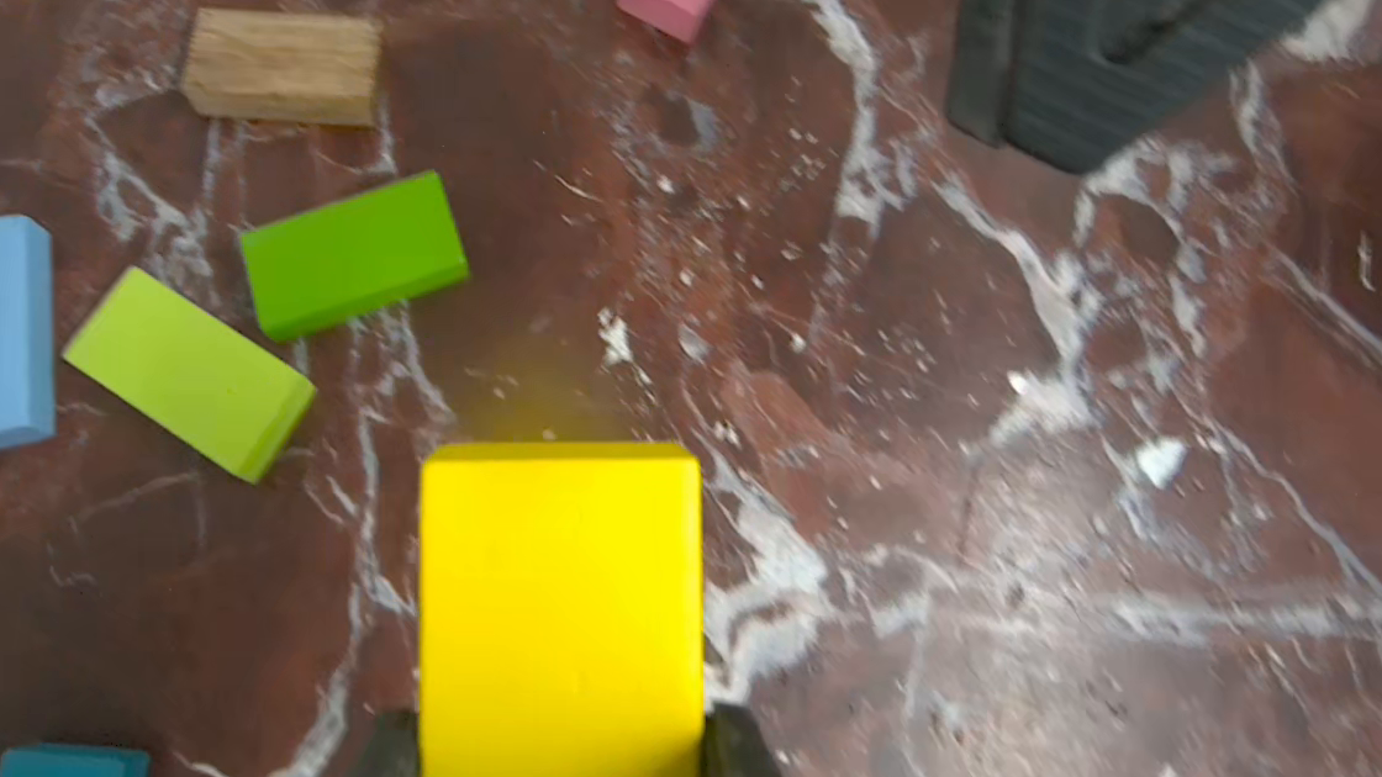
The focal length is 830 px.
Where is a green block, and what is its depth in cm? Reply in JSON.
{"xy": [157, 350], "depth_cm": 23.1}
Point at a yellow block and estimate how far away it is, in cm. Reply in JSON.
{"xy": [560, 725], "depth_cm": 8.7}
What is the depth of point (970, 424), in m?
0.24
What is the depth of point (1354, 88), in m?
0.29
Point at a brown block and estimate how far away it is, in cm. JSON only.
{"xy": [272, 67], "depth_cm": 26.3}
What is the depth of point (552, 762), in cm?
8.7
